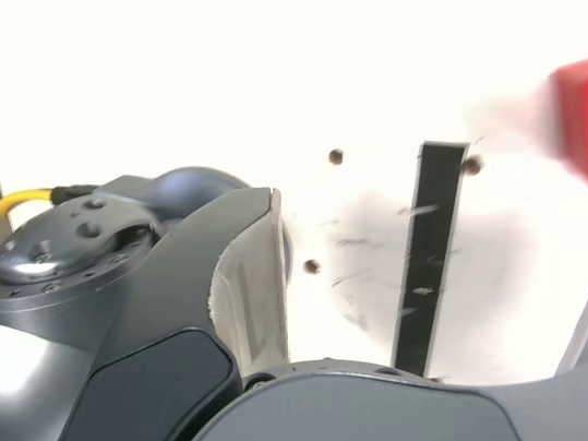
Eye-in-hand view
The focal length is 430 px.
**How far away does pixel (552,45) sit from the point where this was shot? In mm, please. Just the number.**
178

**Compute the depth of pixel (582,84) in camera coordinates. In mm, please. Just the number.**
151

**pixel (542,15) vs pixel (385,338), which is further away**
pixel (385,338)

